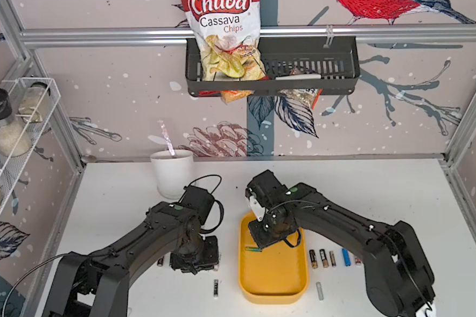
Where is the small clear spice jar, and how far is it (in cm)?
(35, 96), 88.4 cm
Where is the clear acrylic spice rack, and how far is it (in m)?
(7, 124), 0.771 m
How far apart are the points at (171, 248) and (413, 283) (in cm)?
38.8
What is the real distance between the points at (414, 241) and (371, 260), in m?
0.09
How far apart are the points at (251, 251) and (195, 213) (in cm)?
34.1
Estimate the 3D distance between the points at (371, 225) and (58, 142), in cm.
96.8
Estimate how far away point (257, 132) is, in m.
1.23
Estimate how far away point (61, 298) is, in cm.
49.6
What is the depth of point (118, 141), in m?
1.24
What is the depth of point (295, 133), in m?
1.23
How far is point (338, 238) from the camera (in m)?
0.67
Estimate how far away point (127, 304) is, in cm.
51.0
